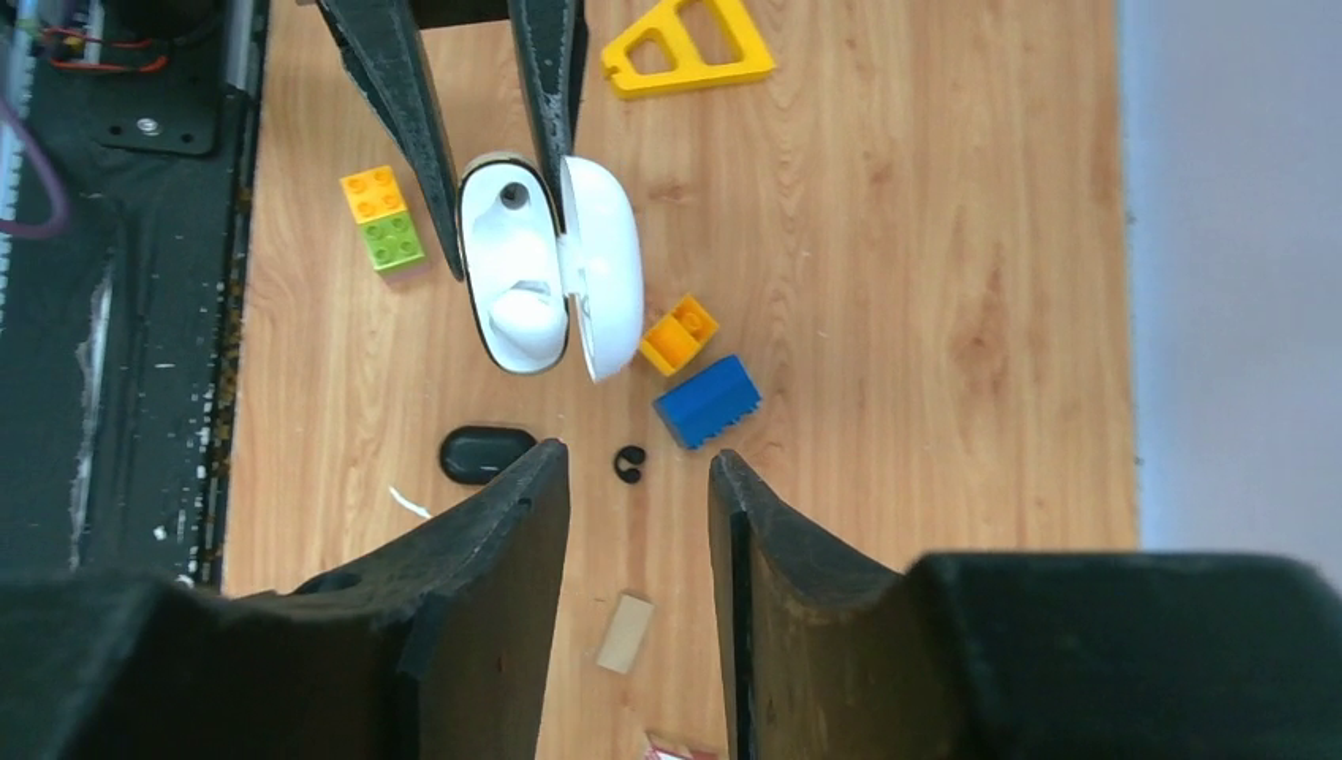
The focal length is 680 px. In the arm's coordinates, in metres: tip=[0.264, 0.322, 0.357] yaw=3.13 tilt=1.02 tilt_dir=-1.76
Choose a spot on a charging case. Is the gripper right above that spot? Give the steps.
Charging case: at (508, 255)
Going straight down, the gripper lands at: (528, 458)
Gap right in the image: about -0.028 m
Gap up in the image: about 0.047 m
Image right, in the arm's axes = (cos(yaw), sin(yaw)) = (cos(3.13), sin(3.13)) = (-1.000, 0.012)
Image up, in the arm's axes = (-sin(yaw), cos(yaw)) = (-0.012, -1.000)
Move = gap right * image right + gap up * image up = -0.028 * (-1.000, 0.012) + 0.047 * (-0.012, -1.000) = (0.027, -0.047) m
New position = tip + move = (0.264, 0.322) + (0.027, -0.047) = (0.291, 0.275) m
Length of the move = sqrt(0.027^2 + (-0.047)^2) = 0.054 m
Lined up (within 0.02 m)? 0.054 >= 0.02, so no
